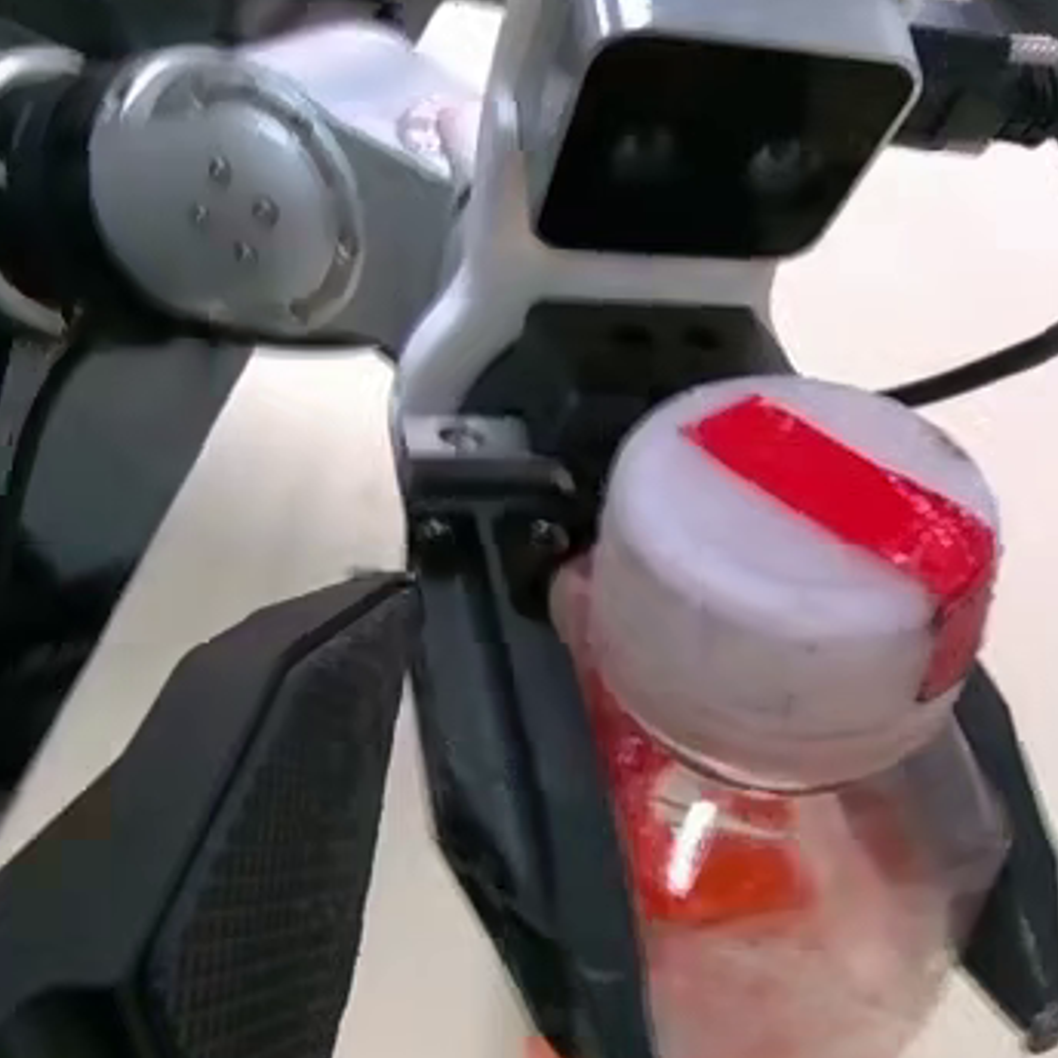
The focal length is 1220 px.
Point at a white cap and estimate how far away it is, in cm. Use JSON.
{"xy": [779, 647], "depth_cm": 10.1}
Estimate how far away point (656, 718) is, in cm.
11.3
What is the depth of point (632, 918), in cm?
11.8
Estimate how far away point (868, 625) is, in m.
0.10
